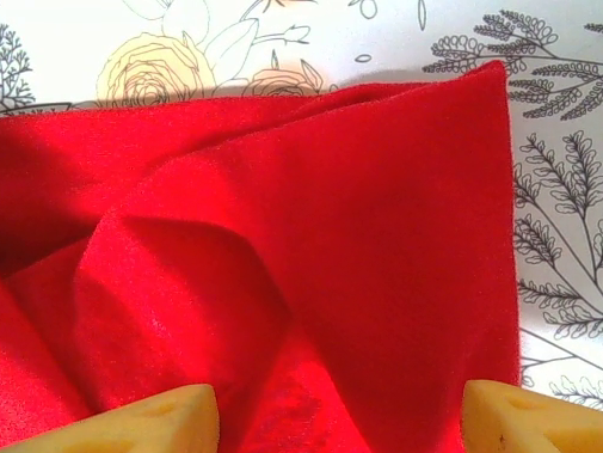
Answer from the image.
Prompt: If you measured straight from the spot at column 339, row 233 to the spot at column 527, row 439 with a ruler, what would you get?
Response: Around 2.5 inches.

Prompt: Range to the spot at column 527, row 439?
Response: Around 2.6 inches.

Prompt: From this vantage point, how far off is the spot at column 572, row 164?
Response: Around 4.6 inches.

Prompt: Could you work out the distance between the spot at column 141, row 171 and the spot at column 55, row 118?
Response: Around 1.3 inches.

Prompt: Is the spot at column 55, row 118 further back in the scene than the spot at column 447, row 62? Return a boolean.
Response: True

